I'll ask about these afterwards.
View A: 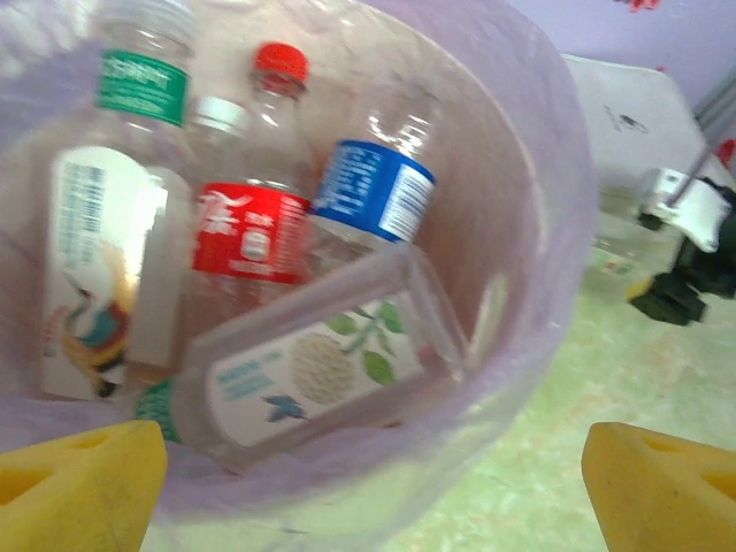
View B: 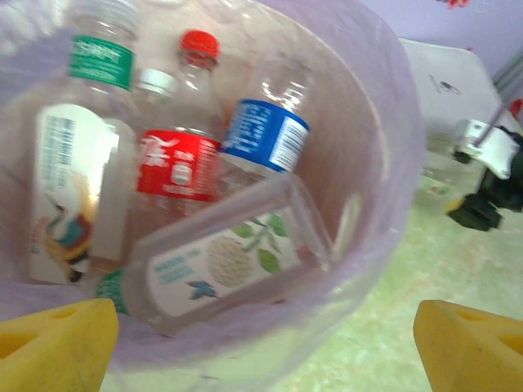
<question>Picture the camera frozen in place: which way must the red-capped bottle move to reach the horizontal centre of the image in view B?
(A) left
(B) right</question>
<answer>(B) right</answer>
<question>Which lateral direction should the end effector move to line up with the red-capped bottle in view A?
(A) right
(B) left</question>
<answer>(B) left</answer>
